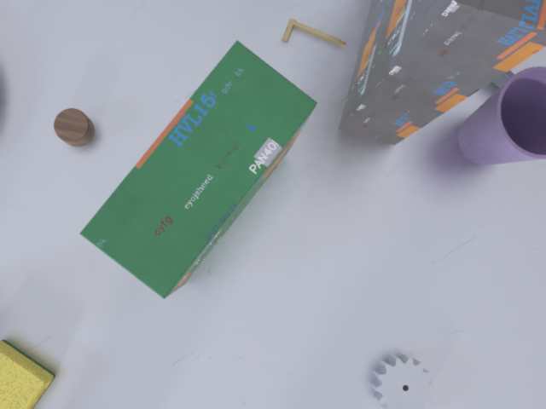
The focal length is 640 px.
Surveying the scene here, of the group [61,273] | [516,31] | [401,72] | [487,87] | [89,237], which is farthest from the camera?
[487,87]

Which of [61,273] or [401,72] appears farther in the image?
[61,273]

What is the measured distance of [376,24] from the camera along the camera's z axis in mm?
537

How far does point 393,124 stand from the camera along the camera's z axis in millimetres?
537

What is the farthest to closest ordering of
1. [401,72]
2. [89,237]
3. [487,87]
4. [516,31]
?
[487,87] > [401,72] > [89,237] > [516,31]

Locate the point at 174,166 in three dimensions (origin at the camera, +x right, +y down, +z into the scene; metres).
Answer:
(-0.059, -0.023, 0.383)

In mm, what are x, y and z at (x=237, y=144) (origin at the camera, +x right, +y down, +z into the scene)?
(-21, -36, 387)

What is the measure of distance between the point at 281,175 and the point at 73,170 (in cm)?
19.0

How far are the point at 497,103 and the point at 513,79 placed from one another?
0.02 metres

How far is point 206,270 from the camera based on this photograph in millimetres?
585

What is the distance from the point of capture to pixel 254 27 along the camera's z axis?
1.990ft

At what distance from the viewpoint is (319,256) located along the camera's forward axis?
59.4 centimetres

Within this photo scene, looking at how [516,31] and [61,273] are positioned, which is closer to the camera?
[516,31]

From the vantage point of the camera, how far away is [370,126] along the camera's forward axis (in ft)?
1.84

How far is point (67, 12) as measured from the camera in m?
0.59

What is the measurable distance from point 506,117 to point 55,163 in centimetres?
42.2

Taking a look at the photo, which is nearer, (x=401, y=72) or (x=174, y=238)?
(x=174, y=238)

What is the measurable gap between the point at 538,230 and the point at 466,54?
1.029 ft

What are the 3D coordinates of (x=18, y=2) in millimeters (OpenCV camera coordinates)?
(-236, -188, 592)

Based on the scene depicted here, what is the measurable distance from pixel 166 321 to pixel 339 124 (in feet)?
0.80

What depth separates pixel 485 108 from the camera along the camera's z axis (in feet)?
1.75

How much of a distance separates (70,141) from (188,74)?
0.411ft

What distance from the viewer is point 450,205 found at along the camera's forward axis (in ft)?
1.99
